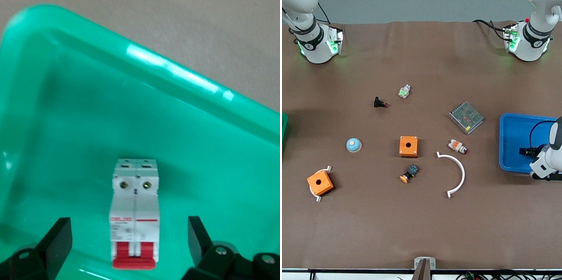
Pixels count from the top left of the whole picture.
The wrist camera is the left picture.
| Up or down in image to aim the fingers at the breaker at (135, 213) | up |
